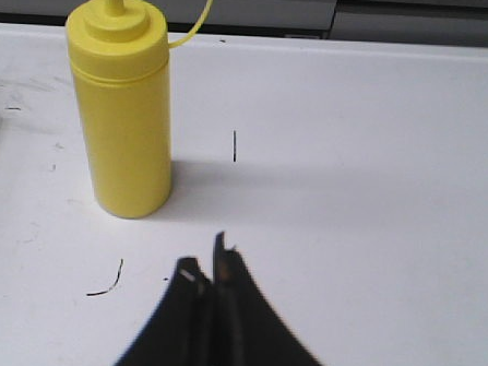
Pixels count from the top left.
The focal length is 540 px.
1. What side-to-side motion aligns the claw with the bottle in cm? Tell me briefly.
Looks like 5.0 cm left.
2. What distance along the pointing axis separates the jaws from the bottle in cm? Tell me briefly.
Looks like 20.9 cm.
